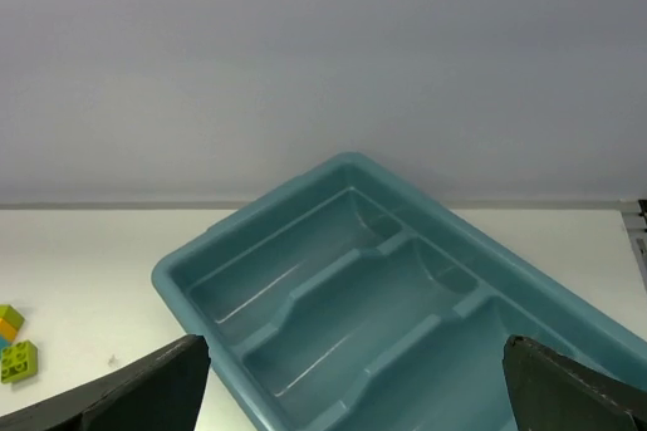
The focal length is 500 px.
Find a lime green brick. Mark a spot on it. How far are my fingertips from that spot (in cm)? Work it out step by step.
Where the fingertips would meet: pixel (352, 346), depth: about 14.9 cm
Lime green brick: pixel (20, 357), depth: about 57.0 cm
Forward = object depth - fingertip depth = 57.0 - 14.9 = 42.1 cm
Right of the fingertips: about -38.6 cm
Down from the fingertips: about 7.3 cm
Straight-line distance = sqrt(forward^2 + right^2 + down^2) = sqrt(42.1^2 + (-38.6)^2 + 7.3^2) = 57.6 cm
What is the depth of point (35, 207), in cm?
77.9
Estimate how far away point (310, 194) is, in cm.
60.6
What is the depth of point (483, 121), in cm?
60.7
